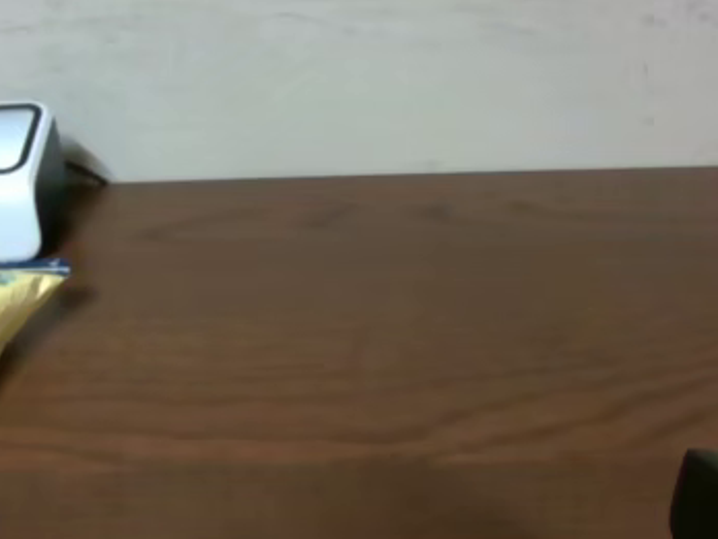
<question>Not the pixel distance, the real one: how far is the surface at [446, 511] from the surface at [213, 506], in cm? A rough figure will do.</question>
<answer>10 cm</answer>
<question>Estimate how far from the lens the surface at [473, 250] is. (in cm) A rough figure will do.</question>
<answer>50 cm</answer>
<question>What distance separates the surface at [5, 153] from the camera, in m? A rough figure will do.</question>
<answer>0.48 m</answer>
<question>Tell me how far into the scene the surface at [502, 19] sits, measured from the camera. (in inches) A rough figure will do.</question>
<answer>22 in</answer>
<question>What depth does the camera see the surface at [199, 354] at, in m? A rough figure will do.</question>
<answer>0.39 m</answer>
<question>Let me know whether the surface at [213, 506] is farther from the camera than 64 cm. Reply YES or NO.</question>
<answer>NO</answer>
